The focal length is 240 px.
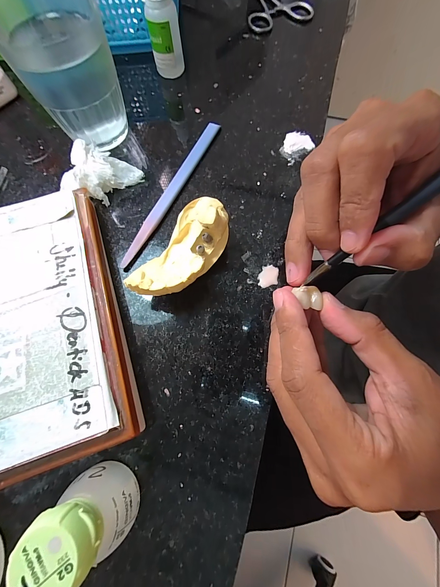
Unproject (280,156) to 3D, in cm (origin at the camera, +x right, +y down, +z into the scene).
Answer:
(4.7, -10.6, 18.4)

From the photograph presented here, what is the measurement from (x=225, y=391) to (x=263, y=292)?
0.062m

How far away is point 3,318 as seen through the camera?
0.405 ft

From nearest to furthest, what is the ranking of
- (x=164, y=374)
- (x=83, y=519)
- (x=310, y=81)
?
1. (x=83, y=519)
2. (x=164, y=374)
3. (x=310, y=81)

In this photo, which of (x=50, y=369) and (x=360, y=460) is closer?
(x=360, y=460)

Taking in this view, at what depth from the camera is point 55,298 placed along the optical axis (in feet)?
0.415

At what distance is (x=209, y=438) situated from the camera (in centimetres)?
12.3

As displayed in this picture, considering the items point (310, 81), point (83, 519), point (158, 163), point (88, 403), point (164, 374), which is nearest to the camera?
point (83, 519)

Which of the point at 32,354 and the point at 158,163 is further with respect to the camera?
the point at 158,163

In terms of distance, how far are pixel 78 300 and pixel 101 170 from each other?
97 millimetres

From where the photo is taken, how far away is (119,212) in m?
0.170

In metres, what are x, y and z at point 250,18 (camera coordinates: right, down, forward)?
(0.030, -0.272, 0.236)

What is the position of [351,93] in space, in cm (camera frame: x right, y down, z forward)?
(62.0, -94.1, 112.0)

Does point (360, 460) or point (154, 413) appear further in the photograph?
point (154, 413)

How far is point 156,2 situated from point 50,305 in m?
0.225

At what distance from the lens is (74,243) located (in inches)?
5.45

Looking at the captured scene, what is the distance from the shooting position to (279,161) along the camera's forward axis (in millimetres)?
182

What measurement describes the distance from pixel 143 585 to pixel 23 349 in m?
0.121

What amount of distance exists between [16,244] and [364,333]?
0.643 ft

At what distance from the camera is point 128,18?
8.13 inches

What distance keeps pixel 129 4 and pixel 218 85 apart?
0.313 ft

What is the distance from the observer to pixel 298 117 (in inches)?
7.67

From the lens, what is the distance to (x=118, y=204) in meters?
0.173
